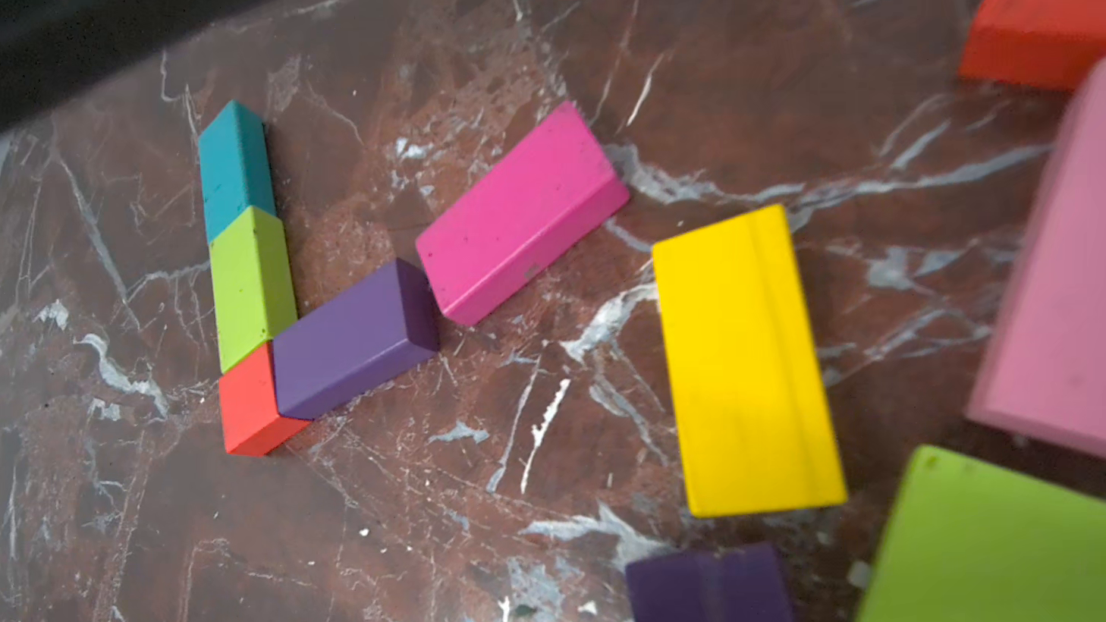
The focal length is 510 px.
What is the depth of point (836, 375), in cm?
11.1
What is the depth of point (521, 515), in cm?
14.2
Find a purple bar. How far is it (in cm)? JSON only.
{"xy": [712, 607], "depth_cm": 10.1}
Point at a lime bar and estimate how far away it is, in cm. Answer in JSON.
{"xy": [1010, 570], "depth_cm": 8.2}
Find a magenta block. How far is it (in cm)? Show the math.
Location: (550, 190)
Edge pixels: (431, 285), (600, 148)
Size in pixels = √((600 - 431)² + (285 - 148)²) = 218 px
Real size ≈ 6.0 cm
Depth = focal length · real size / size in pixels = 510 · 6.0 / 218 = 14.0 cm
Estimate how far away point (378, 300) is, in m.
0.163
